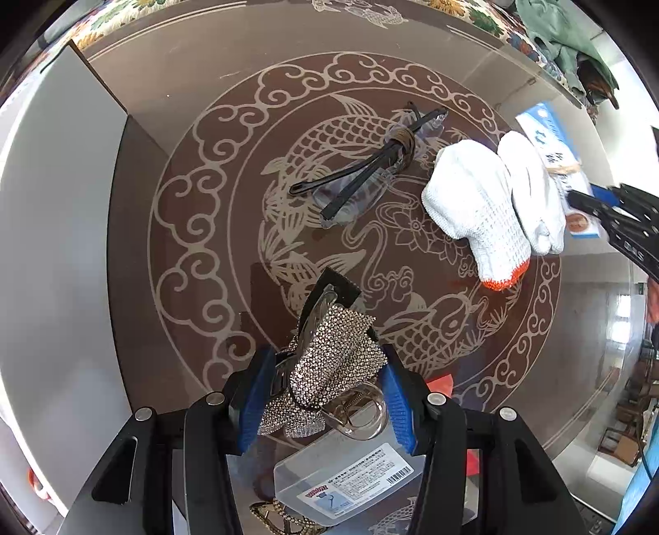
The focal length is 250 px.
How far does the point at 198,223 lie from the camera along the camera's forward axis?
0.138 metres

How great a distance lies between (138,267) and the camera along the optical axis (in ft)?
0.435

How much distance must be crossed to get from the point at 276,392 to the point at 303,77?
0.210 meters

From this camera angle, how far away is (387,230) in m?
0.154

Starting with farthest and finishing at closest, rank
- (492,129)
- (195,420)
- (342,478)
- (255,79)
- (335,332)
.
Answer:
1. (492,129)
2. (255,79)
3. (342,478)
4. (335,332)
5. (195,420)

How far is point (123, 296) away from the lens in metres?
0.131

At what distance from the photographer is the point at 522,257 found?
12.8 centimetres

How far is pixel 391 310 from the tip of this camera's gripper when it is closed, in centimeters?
5.4

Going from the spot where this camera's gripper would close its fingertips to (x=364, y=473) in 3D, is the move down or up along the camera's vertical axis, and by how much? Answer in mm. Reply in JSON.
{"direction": "down", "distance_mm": 78}

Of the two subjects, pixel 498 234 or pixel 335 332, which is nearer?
pixel 335 332

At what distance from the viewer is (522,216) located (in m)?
0.133

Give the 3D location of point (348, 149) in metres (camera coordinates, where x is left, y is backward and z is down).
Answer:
(-0.017, -0.150, -0.090)

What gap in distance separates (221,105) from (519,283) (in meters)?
0.277

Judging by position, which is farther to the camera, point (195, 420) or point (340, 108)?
point (340, 108)

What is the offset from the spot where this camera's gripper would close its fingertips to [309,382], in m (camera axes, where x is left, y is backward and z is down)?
(0.005, 0.044, 0.000)

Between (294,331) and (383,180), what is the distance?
11.2 centimetres

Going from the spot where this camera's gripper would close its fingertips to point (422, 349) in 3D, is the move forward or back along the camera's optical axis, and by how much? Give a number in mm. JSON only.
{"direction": "forward", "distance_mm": 28}

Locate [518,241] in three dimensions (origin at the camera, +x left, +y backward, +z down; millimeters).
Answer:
(-128, -128, -29)

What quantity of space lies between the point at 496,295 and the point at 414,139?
0.437 feet

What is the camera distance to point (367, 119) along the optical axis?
0.152 m

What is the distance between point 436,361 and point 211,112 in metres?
0.238

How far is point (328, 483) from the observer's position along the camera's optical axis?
0.384 feet

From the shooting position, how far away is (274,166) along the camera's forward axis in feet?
0.472

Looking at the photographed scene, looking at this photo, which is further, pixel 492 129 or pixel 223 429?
pixel 492 129

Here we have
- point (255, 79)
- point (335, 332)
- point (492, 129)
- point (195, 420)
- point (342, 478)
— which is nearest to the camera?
point (195, 420)

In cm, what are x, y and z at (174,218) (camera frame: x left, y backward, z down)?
(9.3, -13.6, -4.2)

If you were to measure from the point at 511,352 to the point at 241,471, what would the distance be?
0.242m
